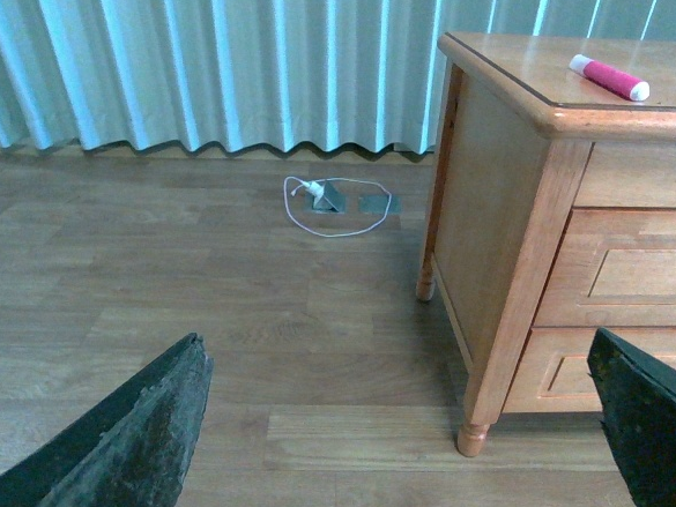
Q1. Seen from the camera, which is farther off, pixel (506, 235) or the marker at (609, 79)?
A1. pixel (506, 235)

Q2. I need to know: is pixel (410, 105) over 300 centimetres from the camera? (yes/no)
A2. no

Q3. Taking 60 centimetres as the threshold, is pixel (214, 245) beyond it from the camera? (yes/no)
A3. yes

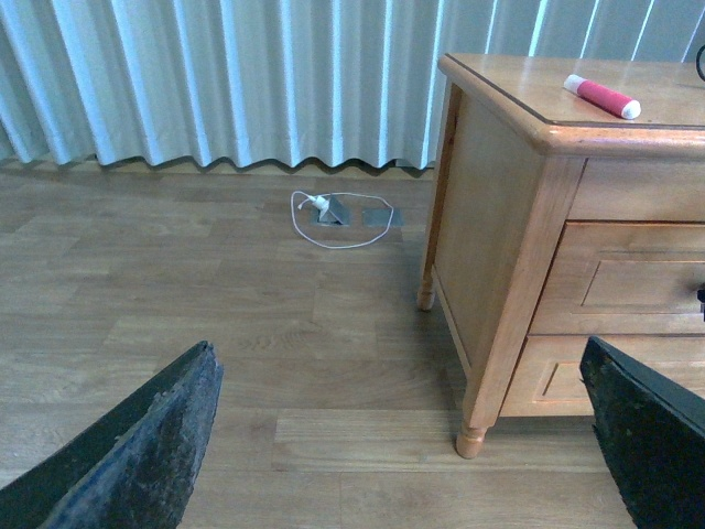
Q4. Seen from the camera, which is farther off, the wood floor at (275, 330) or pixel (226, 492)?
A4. the wood floor at (275, 330)

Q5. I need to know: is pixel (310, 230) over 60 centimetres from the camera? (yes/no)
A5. yes

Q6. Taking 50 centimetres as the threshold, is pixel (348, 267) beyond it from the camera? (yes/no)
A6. yes

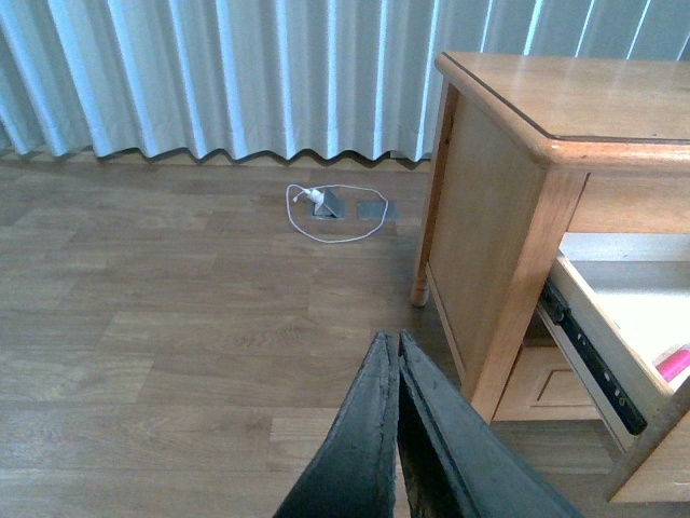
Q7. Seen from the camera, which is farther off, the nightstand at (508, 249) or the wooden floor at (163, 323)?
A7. the wooden floor

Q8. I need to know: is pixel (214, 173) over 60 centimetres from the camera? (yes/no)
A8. yes

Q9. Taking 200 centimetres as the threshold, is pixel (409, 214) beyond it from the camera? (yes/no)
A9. no

